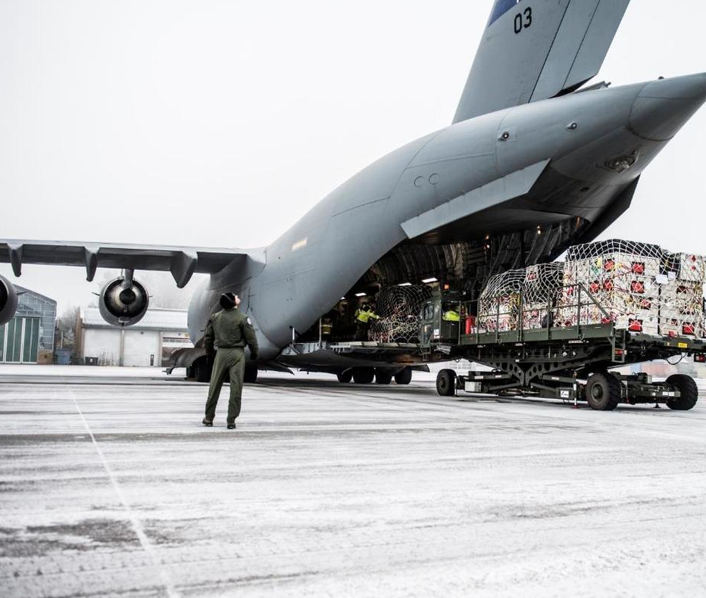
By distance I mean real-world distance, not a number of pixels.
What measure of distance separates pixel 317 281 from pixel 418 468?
10.5m

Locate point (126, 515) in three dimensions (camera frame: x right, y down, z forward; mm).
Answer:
(-1013, 969, 2975)

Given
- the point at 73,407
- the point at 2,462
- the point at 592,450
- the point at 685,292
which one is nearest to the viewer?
the point at 2,462

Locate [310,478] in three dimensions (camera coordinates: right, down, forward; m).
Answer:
(-0.26, 1.08, 4.00)

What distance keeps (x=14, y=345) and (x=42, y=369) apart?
1565cm

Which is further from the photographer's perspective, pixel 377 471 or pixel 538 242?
pixel 538 242

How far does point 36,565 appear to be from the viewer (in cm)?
226

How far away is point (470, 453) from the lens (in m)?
5.27

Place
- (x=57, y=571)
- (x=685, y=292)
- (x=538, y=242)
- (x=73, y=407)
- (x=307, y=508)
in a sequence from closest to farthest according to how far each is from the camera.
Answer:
1. (x=57, y=571)
2. (x=307, y=508)
3. (x=73, y=407)
4. (x=685, y=292)
5. (x=538, y=242)

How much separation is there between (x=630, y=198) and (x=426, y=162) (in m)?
3.93

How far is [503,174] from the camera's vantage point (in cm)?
1152

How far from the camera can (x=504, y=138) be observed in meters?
11.4

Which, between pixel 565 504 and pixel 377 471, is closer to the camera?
pixel 565 504

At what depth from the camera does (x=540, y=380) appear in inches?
487

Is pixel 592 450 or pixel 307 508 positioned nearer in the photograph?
pixel 307 508

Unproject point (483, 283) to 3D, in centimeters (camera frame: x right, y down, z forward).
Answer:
(280, -33, 1443)

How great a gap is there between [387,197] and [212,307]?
9752mm

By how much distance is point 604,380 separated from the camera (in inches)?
428

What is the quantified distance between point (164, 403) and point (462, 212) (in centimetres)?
614

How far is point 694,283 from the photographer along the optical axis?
11361 millimetres

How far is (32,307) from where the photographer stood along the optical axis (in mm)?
47571

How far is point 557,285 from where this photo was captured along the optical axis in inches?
469

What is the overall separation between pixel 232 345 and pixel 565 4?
9077mm
